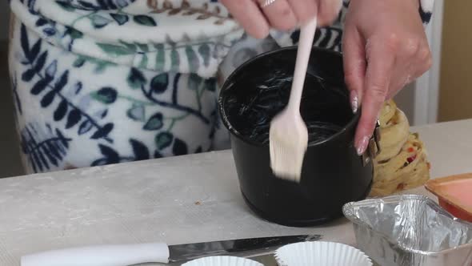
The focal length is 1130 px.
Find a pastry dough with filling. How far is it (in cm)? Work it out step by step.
Position in the image: (398, 155)
Edges: (392, 101), (400, 191)
Size in the image = √((400 − 392)² + (191 − 101)²) = 90 px
Actual size ≈ 10.6 cm
Depth = focal length × actual size ÷ size in the image = 1130 × 10.6 ÷ 90 = 133.1 cm
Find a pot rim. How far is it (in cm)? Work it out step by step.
Position in the image: (257, 143)
Edges: (218, 97), (361, 110)
Size in the image = √((361 − 218)² + (110 − 97)²) = 144 px
Actual size ≈ 15.5 cm
Depth = focal length × actual size ÷ size in the image = 1130 × 15.5 ÷ 144 = 121.6 cm
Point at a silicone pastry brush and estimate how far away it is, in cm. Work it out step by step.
Position in the image: (291, 117)
Edges: (282, 178), (312, 19)
Size in the image = √((312 − 282)² + (178 − 19)²) = 162 px
Actual size ≈ 17.1 cm
Depth = focal length × actual size ÷ size in the image = 1130 × 17.1 ÷ 162 = 119.3 cm
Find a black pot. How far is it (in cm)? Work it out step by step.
Position in the image: (322, 155)
Edges: (269, 52), (323, 222)
Size in the image = √((323 − 269)² + (222 − 52)²) = 178 px
Actual size ≈ 20.0 cm
Depth = focal length × actual size ÷ size in the image = 1130 × 20.0 ÷ 178 = 127.0 cm
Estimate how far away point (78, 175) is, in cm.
143.2
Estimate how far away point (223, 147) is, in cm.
152.5
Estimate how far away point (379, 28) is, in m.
1.284
